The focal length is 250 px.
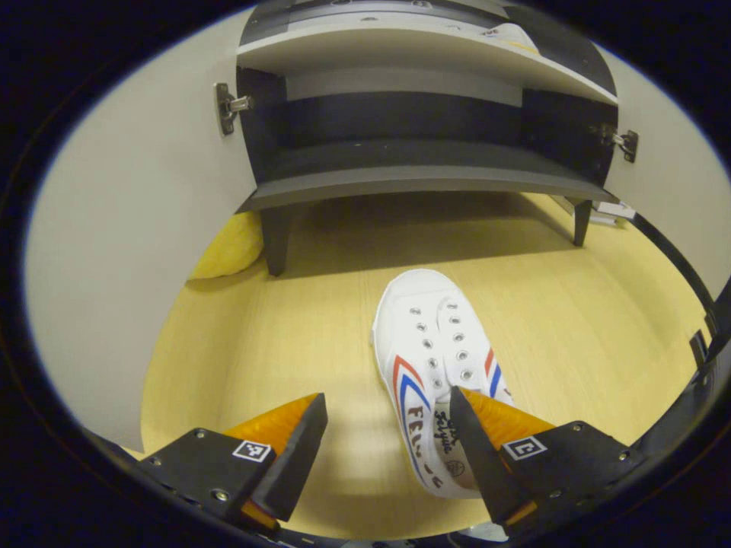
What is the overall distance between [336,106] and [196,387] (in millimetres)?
515

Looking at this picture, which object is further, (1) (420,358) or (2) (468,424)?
(1) (420,358)

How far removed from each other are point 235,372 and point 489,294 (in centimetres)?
29.0

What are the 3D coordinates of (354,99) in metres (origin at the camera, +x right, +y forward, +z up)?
(-0.028, 0.324, 0.350)

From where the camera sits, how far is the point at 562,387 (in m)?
0.15

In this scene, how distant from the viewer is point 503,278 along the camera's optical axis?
0.26 metres

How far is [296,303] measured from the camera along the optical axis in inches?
10.53

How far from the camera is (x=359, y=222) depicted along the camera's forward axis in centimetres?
36.6

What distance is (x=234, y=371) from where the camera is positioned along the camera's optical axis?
0.680ft

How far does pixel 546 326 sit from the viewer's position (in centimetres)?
20.2

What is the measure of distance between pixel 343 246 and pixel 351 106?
0.30 meters

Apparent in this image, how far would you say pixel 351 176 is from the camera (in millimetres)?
217

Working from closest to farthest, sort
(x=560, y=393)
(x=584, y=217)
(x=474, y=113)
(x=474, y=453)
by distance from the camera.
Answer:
(x=474, y=453), (x=560, y=393), (x=584, y=217), (x=474, y=113)

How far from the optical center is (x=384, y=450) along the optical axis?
0.474 ft

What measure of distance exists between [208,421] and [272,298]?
18.3 cm

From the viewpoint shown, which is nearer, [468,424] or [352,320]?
[468,424]

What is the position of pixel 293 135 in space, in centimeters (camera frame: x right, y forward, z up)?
(-14.0, 37.0, 29.0)

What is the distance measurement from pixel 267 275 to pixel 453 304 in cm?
23.6

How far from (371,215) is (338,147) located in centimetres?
13.8

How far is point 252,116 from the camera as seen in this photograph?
184mm

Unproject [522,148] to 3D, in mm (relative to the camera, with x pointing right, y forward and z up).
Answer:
(314, 356, 298)

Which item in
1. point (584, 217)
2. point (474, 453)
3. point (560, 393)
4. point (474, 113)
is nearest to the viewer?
point (474, 453)

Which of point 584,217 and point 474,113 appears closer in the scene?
point 584,217
